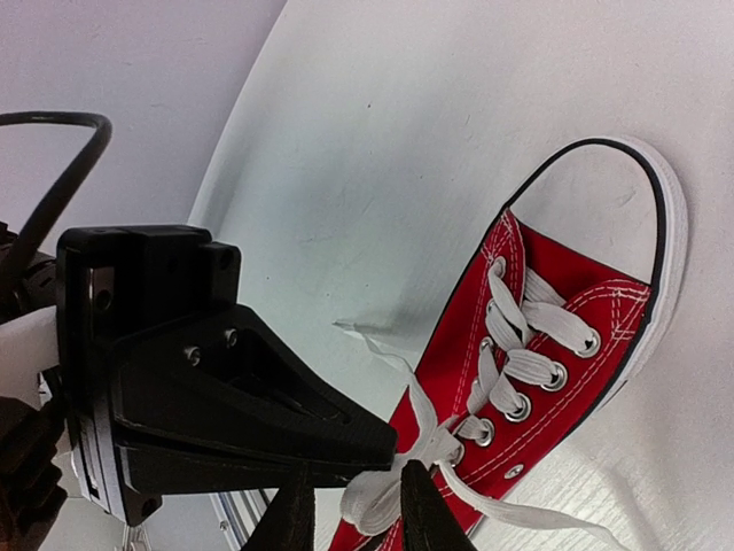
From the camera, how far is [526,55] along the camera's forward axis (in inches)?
7.54

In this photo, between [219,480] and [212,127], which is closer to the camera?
[219,480]

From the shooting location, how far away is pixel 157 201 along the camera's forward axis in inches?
22.54

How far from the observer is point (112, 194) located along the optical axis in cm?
52.8

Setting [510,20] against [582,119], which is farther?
[510,20]

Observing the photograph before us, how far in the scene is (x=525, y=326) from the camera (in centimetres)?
12.8

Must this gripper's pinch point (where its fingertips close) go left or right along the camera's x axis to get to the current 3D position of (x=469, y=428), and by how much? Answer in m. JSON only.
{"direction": "right", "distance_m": 0.038}

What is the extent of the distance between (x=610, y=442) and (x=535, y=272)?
82 mm

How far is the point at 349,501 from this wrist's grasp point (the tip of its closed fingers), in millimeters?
12

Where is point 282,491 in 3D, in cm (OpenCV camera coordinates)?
(-1.7, 4.8, 7.8)

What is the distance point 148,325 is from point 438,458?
0.11 meters

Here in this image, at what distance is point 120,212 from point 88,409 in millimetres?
563

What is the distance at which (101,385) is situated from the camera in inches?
3.51

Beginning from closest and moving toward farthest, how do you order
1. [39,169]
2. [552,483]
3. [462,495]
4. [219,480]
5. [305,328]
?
[219,480]
[462,495]
[552,483]
[305,328]
[39,169]

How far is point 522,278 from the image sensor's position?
0.14 meters

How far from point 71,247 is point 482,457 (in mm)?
145

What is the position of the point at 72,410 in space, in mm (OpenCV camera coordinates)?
(-90, 42, 97)

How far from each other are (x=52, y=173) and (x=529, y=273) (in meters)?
0.64

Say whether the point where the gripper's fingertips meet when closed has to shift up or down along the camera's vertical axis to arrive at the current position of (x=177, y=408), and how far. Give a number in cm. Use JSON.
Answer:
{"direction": "up", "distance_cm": 1.8}

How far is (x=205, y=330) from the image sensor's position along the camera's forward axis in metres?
0.12

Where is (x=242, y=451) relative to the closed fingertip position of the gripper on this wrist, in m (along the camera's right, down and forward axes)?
(-0.033, -0.004, 0.002)

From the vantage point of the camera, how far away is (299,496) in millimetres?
79

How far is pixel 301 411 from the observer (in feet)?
0.40

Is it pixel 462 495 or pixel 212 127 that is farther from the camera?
pixel 212 127

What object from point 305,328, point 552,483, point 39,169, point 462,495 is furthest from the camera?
point 39,169

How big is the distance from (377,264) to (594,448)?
170mm

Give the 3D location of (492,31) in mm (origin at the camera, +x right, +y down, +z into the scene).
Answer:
(87, -158, 212)
